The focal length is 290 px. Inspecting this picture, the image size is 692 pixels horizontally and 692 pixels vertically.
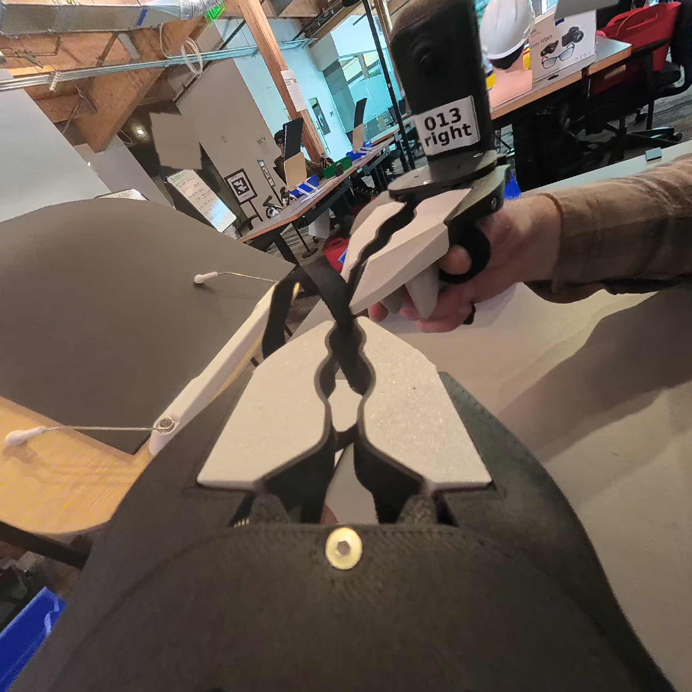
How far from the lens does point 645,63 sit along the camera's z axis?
1.522 meters

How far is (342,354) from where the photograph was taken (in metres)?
0.134

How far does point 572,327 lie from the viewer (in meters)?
0.336

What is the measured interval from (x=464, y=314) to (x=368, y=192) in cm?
360.3

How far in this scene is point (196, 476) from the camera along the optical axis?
0.210 feet

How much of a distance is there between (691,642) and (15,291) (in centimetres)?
53.6

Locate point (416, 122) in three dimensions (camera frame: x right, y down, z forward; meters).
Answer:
(0.048, -0.154, 0.202)

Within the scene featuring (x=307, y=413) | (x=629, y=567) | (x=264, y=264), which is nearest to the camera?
(x=307, y=413)

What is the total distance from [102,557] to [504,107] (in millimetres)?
1868

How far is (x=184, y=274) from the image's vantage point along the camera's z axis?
0.333 m

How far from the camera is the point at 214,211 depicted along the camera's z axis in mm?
1545

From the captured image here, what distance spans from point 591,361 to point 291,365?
33.1 cm

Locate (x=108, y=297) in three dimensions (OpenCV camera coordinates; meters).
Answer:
(-0.231, -0.047, 0.284)

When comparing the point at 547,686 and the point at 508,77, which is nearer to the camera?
the point at 547,686

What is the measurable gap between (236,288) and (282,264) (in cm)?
8.0

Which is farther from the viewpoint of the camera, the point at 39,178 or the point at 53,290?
the point at 39,178

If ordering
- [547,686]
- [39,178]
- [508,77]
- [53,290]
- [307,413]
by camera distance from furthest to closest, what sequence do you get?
[39,178] > [508,77] > [53,290] > [307,413] > [547,686]

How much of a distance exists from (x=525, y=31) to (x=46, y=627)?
2.053m

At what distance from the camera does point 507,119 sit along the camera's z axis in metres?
1.416

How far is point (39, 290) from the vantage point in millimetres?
270

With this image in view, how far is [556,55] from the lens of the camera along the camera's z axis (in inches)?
54.36

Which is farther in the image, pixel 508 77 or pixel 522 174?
pixel 522 174

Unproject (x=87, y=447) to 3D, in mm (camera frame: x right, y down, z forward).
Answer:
(-181, 71, 204)
